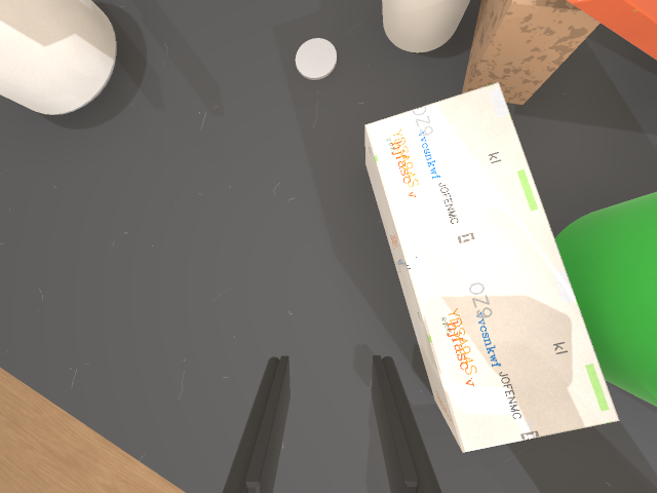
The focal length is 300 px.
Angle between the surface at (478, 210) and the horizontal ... 0°
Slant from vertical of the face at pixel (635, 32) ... 0°
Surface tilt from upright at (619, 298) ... 2°
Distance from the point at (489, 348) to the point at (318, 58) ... 6.4 inches
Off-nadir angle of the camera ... 8°
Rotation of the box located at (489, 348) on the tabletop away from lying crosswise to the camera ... 75°
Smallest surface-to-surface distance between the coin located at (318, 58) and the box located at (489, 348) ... 2.1 inches
